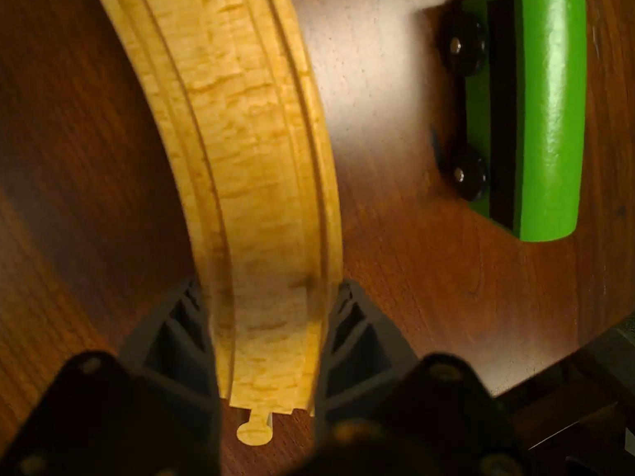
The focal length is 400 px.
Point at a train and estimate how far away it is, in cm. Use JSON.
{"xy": [527, 110], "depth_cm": 10.1}
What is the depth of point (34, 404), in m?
0.154
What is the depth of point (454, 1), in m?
0.124
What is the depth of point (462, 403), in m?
0.063
